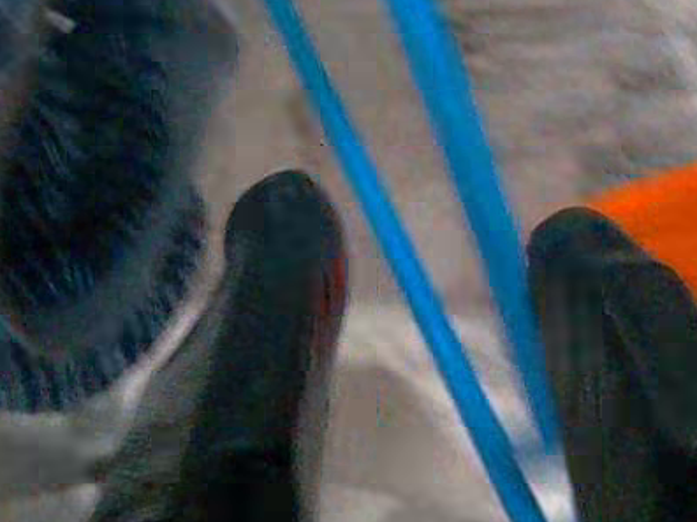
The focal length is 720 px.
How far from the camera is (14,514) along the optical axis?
69.3 centimetres

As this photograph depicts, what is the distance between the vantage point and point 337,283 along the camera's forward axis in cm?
8.4

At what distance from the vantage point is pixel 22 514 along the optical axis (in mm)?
695

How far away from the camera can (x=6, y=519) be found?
68.9cm

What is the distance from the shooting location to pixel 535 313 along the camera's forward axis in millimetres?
97

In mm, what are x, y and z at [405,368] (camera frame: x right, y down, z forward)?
(72, 134, 900)

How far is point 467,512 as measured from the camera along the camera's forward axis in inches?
34.12

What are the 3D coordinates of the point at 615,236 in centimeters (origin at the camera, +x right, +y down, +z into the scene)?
(3.3, -0.3, 8.7)

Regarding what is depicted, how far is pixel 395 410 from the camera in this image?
877mm

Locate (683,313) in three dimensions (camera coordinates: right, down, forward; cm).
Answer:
(3.3, 0.5, 7.0)

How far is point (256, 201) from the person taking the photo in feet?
0.32

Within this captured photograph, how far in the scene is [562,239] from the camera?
0.09 meters
